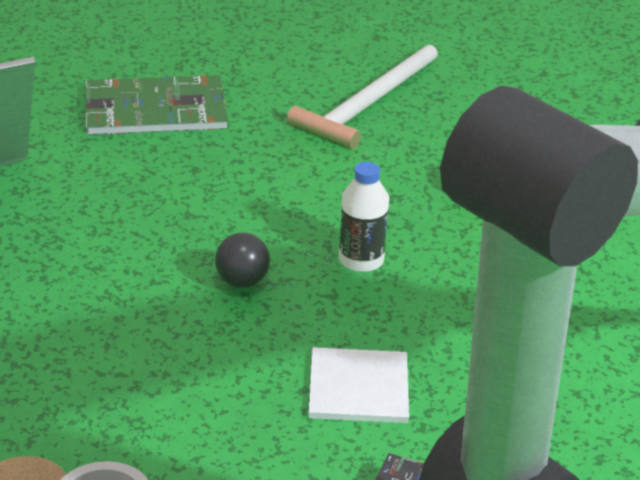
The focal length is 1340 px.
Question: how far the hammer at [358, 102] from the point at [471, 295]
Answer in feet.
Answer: 1.4 feet

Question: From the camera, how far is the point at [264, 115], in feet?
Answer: 6.4 feet

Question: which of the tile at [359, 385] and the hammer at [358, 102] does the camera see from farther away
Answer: The hammer

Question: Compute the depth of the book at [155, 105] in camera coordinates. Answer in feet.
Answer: 6.4 feet

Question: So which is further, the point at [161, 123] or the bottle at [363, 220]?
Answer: The point at [161, 123]

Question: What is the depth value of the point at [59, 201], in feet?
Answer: 5.8 feet

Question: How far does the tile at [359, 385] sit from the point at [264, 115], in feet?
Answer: 2.0 feet

